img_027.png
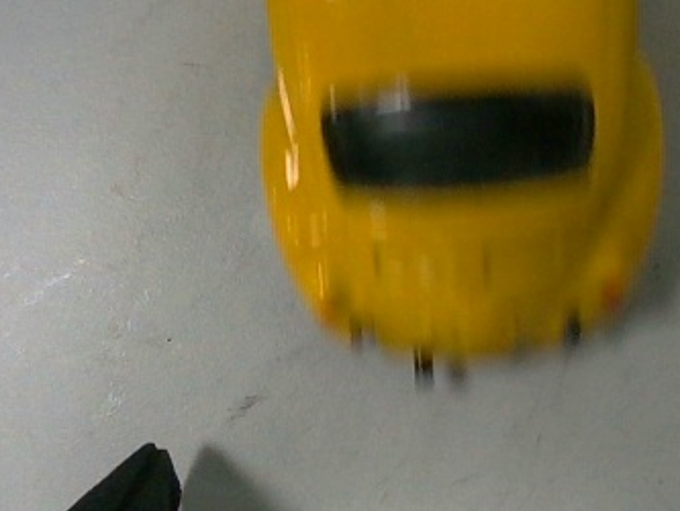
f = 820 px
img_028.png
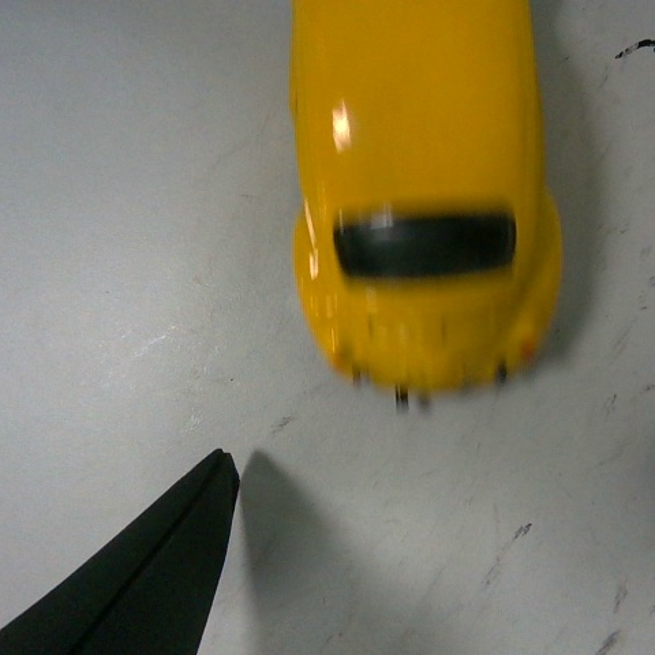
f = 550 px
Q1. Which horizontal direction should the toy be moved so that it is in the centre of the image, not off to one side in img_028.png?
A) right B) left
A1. B)

